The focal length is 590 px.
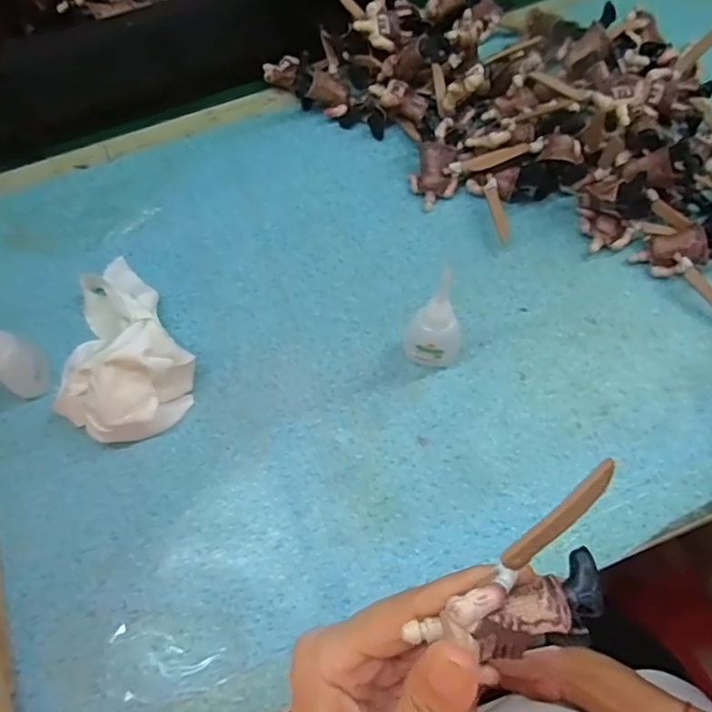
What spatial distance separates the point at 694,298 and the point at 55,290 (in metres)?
0.453

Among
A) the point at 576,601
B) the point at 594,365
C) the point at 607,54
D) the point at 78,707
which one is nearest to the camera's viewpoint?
the point at 576,601

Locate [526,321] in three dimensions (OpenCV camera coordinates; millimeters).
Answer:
(118, -24, 407)

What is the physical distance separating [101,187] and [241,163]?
0.114 metres

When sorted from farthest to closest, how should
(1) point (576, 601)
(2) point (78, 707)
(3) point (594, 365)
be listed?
(3) point (594, 365) > (2) point (78, 707) > (1) point (576, 601)

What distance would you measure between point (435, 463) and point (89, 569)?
217mm

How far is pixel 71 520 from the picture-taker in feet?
1.194

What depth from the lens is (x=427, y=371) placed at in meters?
0.392

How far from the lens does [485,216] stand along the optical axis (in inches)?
17.21

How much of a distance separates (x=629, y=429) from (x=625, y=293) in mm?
99

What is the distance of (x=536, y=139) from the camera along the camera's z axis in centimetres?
43.2

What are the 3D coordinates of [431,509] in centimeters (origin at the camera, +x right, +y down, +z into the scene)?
(4.6, 9.4, 35.9)

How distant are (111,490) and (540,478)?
0.885 ft

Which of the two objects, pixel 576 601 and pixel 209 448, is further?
pixel 209 448

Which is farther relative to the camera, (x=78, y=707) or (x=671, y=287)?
(x=671, y=287)

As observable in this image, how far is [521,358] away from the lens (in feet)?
1.302

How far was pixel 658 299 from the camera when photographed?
412mm

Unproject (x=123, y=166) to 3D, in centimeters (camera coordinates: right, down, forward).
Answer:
(-18.9, -15.4, 47.7)

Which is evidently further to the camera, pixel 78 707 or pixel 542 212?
pixel 542 212

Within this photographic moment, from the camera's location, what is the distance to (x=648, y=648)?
46.4 centimetres

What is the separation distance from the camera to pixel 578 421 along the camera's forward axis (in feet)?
1.237

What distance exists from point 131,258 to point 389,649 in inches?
13.75

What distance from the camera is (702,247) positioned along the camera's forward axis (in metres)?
0.396
